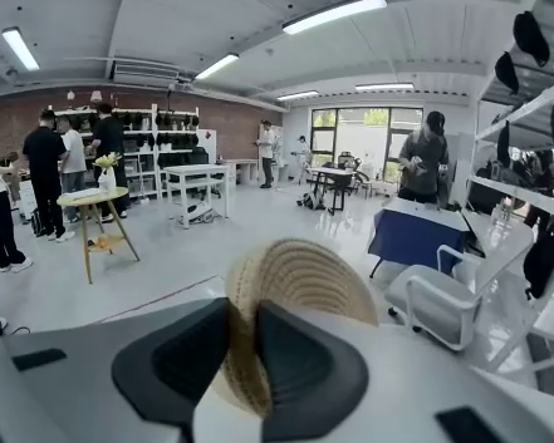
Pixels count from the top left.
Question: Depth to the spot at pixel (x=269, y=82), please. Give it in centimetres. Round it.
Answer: I'd estimate 426 cm.

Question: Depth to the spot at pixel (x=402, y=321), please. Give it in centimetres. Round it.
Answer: I'd estimate 117 cm.

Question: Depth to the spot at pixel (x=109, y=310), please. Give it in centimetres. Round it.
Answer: I'd estimate 95 cm.

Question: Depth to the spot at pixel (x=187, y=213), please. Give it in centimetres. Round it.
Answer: I'd estimate 236 cm.

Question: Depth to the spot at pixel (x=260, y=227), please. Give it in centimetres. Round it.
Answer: I'd estimate 258 cm.

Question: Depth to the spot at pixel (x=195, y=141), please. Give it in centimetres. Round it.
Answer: I'd estimate 386 cm.

